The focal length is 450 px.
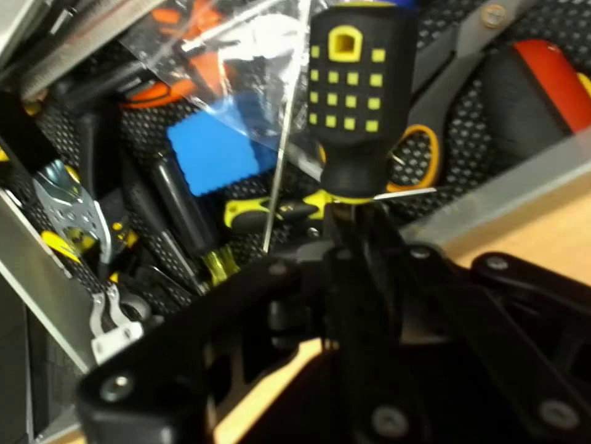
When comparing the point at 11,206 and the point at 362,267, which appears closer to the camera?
the point at 362,267

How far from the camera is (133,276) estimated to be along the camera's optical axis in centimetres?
37.3

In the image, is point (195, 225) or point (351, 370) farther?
point (195, 225)

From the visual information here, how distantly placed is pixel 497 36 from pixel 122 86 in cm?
23.5

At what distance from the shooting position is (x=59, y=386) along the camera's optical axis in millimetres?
1606

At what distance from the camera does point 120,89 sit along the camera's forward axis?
1.021ft

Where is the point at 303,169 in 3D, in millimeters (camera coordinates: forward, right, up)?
(294, 5, 34)

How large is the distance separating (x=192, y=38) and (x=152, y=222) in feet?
0.435

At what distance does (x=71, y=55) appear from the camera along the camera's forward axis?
31.0cm

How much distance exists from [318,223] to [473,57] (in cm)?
12.7

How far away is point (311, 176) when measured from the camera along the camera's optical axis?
0.293m

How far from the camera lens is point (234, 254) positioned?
1.097ft

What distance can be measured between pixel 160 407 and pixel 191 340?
1.4 centimetres

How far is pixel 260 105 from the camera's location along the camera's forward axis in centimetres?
28.9

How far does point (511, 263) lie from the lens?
0.121 meters

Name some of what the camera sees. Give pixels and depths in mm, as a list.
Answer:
- yellow-dotted handle (362, 98): 134 mm

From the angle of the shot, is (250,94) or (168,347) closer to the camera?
(168,347)

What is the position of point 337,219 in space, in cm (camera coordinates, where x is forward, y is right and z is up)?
(15.8, 1.4, 0.1)
